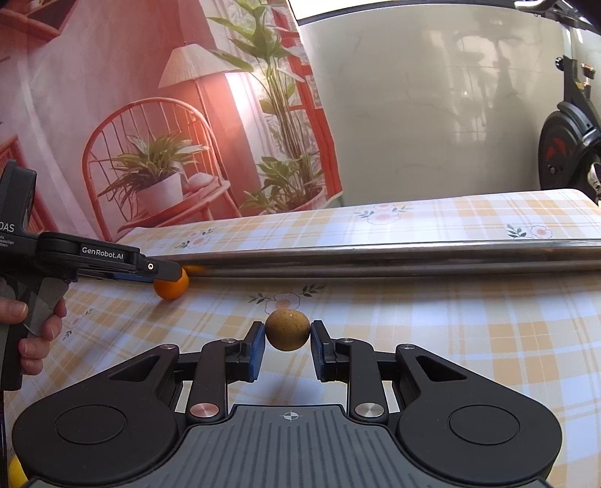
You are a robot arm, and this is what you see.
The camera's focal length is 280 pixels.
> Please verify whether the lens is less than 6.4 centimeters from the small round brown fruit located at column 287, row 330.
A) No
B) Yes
A)
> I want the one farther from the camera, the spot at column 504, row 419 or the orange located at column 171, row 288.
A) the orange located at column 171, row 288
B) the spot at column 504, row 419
A)
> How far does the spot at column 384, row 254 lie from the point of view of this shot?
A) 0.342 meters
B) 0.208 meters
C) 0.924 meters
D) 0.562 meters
B)
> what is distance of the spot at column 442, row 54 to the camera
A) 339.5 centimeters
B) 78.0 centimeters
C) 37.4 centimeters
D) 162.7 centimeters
B)
